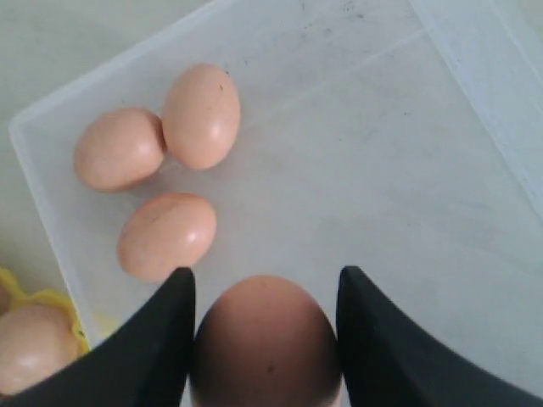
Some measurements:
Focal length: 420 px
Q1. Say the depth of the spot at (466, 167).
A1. About 23.5 centimetres.

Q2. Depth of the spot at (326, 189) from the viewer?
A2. 24.7 centimetres.

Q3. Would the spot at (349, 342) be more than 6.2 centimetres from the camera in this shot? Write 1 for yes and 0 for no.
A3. 1

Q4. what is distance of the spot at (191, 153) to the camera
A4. Close to 22.2 centimetres.

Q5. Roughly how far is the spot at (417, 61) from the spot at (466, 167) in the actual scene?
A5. approx 6.8 centimetres

